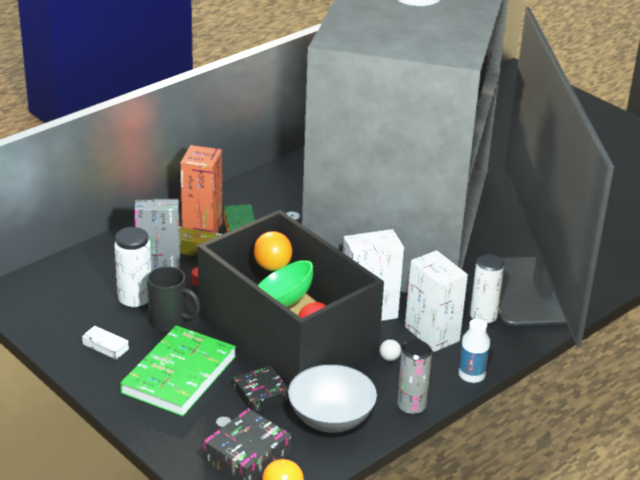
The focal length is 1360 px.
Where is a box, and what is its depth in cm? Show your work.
Location: (435, 300)
Opposite edges: (408, 299), (463, 303)
Size in pixels = √((463 - 408)² + (303 - 299)²) = 55 px
Physical size ≈ 10.8 cm
Distance = focal length · physical size / size in pixels = 1360 · 10.8 / 55 = 267.1 cm
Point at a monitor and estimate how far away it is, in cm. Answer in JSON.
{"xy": [553, 193], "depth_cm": 256.1}
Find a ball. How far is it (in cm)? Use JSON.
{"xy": [390, 350], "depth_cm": 252.9}
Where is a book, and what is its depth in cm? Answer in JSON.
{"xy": [178, 370], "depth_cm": 247.4}
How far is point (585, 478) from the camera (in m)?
3.473
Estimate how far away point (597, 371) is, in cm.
382.8
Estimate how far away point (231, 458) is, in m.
2.257
